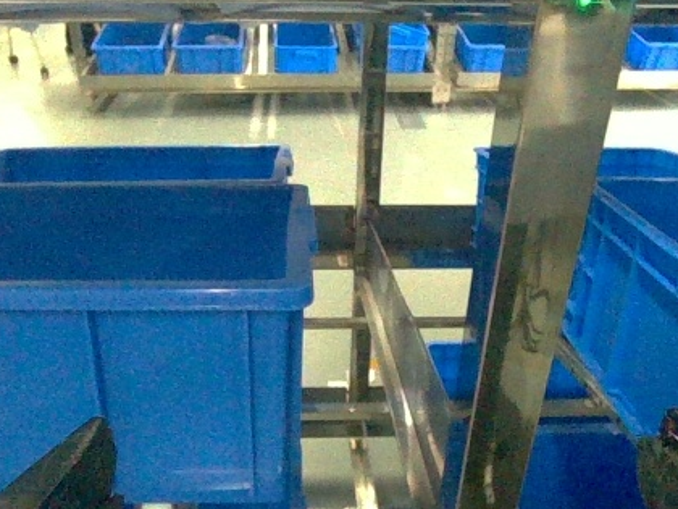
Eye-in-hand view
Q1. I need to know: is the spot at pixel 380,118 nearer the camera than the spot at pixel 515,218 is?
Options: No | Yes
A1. No

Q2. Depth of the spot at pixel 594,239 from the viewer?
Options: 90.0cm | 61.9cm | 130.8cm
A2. 61.9cm

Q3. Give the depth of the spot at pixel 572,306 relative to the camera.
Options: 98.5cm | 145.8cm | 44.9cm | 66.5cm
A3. 66.5cm

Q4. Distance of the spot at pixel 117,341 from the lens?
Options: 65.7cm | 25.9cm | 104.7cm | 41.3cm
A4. 41.3cm

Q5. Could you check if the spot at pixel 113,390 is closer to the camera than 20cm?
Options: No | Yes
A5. No

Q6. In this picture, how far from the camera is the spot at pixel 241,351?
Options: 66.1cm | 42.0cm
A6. 42.0cm

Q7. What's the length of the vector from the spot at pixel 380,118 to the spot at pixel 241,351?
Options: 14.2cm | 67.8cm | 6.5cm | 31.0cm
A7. 67.8cm

